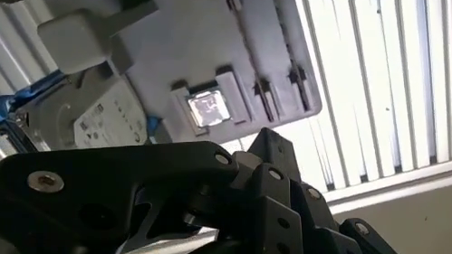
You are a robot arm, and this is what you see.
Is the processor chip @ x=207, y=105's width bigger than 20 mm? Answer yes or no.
Yes
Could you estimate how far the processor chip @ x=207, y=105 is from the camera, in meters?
0.347
